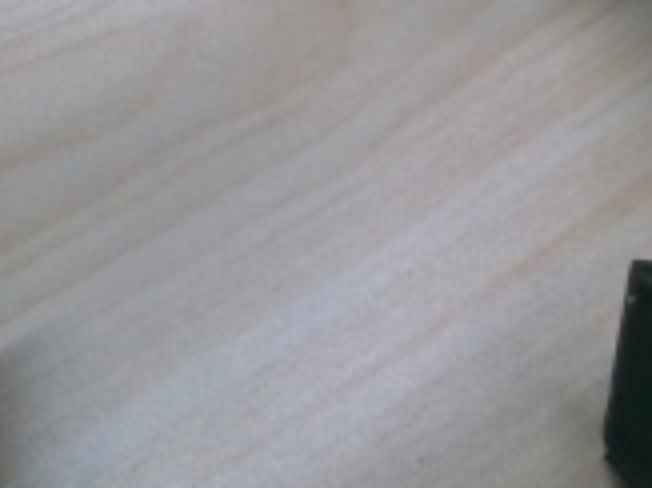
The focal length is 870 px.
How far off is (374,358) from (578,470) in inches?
1.12

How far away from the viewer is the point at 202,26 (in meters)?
0.142

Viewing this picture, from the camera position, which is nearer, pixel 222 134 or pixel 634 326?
pixel 634 326

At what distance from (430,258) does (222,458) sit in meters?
0.041

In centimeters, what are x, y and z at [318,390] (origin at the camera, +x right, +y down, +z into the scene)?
(-0.1, 1.9, 11.3)

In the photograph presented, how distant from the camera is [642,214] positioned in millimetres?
134

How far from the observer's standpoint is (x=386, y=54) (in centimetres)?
14.4

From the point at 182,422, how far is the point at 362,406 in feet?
0.076

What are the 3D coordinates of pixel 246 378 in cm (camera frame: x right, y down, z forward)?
(-1.1, 1.7, 11.2)

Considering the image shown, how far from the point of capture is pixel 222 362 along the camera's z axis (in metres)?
0.113

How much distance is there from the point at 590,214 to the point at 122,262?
6.8 centimetres

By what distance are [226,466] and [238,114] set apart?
0.180ft

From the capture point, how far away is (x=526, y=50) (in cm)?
14.8

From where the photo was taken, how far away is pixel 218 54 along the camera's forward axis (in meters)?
0.139

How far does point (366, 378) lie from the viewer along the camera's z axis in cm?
11.4

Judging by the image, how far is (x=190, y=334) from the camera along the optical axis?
0.374 feet

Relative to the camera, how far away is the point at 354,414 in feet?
0.366

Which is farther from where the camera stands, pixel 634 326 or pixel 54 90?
pixel 54 90

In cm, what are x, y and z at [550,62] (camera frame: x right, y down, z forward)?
(3.5, -2.9, 14.8)

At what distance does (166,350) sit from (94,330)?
0.010 meters
